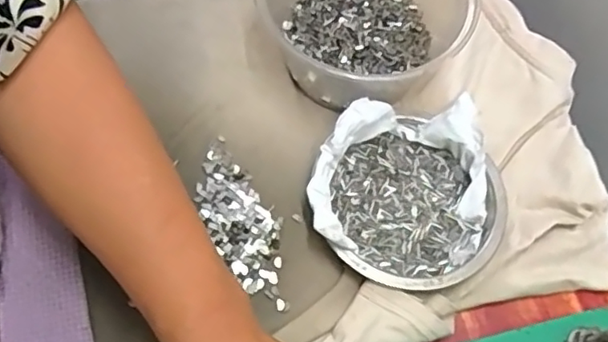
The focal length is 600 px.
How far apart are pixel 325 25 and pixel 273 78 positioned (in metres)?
0.053

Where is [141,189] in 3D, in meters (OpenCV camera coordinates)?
(-0.077, 0.009, 0.285)

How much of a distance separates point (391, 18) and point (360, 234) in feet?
0.528

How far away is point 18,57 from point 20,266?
0.502 ft

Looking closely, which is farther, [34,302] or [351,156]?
[351,156]

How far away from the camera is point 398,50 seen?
42.3cm

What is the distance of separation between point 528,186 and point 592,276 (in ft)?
0.229

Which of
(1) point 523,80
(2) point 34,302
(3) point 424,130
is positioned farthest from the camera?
(1) point 523,80

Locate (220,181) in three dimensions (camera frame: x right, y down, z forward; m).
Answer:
(-0.055, 0.007, 0.398)

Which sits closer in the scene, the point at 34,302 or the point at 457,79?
the point at 34,302

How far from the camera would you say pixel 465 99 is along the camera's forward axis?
0.394 meters

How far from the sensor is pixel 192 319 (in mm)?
269

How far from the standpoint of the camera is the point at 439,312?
357 mm

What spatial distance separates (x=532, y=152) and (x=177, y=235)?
10.59 inches

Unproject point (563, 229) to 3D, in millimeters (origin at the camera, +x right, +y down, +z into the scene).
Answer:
(170, 38, 394)

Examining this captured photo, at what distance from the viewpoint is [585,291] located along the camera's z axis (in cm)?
39.2

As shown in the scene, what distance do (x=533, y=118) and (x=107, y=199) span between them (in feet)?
1.010

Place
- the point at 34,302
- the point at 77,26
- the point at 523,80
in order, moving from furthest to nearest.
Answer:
the point at 523,80
the point at 34,302
the point at 77,26

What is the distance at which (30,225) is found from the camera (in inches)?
14.95

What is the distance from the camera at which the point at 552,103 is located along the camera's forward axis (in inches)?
17.30

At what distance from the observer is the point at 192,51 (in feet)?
1.444

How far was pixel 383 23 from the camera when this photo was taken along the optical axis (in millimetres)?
431

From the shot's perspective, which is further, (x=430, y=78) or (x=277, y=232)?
(x=430, y=78)
